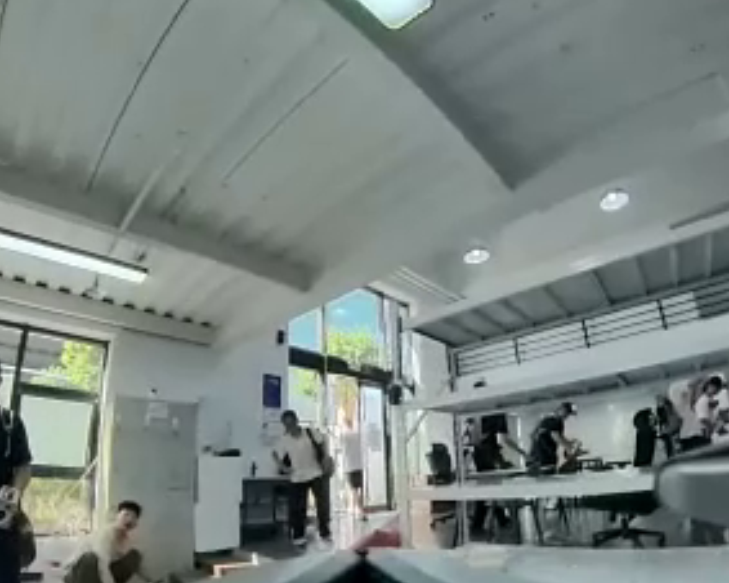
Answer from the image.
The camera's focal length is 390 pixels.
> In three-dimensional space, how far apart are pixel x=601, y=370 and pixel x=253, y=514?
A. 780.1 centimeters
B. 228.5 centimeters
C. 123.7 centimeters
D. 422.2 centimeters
D
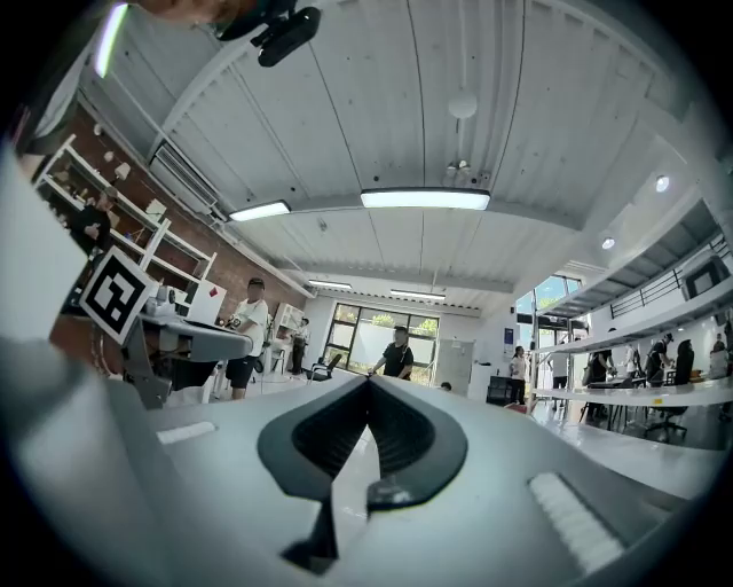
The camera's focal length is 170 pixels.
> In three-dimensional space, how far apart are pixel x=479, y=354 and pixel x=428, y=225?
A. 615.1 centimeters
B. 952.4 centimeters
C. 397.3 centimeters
C
